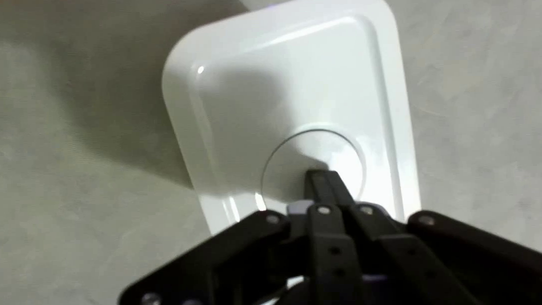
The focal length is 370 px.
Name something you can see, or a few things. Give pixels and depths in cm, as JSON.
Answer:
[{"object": "white lid", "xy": [250, 97], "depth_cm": 16.6}, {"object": "round button", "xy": [289, 159], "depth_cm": 17.9}]

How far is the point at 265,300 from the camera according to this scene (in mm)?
117

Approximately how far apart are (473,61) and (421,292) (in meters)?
0.36

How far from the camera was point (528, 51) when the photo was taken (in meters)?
0.39

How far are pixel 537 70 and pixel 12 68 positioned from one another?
0.49 metres

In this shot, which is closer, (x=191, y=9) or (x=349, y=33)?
(x=349, y=33)

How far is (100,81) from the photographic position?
0.29 m

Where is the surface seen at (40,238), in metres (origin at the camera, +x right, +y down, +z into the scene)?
(-0.196, 0.073, 0.307)

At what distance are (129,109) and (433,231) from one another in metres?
0.25

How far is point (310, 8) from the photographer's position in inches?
6.09

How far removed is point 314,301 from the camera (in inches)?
3.09

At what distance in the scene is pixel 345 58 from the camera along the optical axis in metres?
0.17

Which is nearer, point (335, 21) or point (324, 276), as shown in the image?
point (324, 276)

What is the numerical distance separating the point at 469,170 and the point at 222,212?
0.33m

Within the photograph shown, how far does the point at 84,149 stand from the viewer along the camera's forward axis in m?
0.30

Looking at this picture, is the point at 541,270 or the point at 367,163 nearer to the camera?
the point at 541,270

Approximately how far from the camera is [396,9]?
0.34 m

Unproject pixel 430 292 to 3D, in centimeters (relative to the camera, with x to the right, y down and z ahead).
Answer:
(3.5, 3.1, 8.2)
